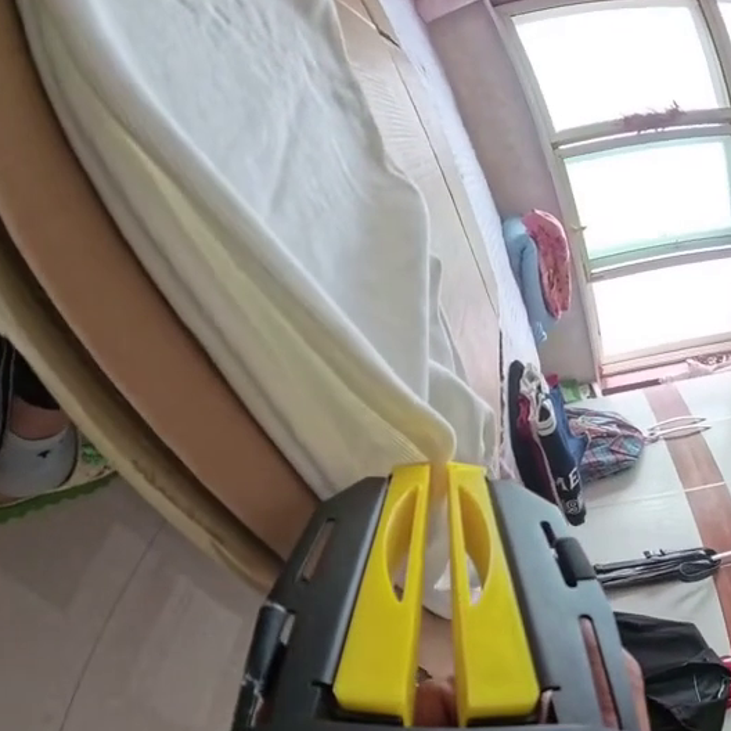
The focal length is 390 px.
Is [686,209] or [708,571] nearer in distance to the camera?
[708,571]

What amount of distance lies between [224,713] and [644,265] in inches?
171.54

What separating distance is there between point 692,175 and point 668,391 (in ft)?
6.91

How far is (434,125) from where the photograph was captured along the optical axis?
3.371ft

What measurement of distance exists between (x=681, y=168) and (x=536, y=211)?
5.743 feet

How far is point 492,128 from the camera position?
273.0cm

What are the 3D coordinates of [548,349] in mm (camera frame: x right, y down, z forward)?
(1766, -216, 3541)

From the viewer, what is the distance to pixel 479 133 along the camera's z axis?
277.1 cm

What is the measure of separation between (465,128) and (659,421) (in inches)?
113.94

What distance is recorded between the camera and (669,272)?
3.08 m

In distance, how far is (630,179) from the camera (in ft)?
9.36

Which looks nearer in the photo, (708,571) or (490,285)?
(490,285)

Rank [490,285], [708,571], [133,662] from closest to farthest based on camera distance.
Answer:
[133,662] < [490,285] < [708,571]

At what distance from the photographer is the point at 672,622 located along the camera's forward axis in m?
1.30

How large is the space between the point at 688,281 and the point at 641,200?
979mm

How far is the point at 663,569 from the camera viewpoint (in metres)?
1.63

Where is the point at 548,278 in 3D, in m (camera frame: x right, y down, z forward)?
(1.298, -0.687, 2.644)

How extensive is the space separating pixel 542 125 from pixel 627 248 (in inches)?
57.33

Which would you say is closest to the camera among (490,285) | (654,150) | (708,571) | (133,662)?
(133,662)

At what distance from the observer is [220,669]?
33.73 inches

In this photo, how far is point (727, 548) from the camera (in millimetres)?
1508

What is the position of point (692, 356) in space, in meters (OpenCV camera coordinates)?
(3.375, -0.306, 3.173)

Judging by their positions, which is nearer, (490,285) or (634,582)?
(490,285)
